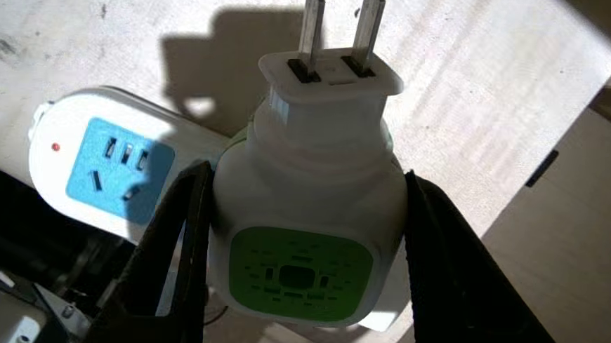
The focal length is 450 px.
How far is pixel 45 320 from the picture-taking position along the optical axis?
0.416 metres

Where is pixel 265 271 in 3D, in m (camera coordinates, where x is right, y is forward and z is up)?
(-0.010, 0.108, -0.024)

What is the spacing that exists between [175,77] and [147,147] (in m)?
0.039

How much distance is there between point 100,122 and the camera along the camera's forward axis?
0.165 metres

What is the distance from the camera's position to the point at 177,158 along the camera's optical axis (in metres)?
0.171

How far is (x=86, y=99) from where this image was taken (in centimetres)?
16.3

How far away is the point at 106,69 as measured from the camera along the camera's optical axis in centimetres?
18.9

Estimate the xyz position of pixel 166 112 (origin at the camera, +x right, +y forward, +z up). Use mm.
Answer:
(-57, 183, 24)

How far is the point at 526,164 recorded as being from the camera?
0.724ft

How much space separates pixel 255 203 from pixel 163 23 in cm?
12.0

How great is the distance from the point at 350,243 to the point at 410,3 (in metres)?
0.131

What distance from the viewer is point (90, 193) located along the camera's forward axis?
16.8cm

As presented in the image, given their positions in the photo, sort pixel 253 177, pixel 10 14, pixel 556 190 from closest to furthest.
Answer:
pixel 253 177
pixel 10 14
pixel 556 190

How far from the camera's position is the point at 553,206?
1.089 metres

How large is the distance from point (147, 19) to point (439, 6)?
0.399 feet

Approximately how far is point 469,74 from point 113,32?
153 millimetres

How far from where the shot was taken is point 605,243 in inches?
43.62

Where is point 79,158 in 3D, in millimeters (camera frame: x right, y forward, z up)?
(-85, 165, 5)

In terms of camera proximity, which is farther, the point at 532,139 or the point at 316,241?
the point at 532,139

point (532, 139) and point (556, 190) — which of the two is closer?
point (532, 139)

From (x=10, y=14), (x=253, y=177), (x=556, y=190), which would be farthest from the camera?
(x=556, y=190)

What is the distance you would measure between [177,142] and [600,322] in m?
1.261

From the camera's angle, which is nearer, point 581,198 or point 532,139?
point 532,139
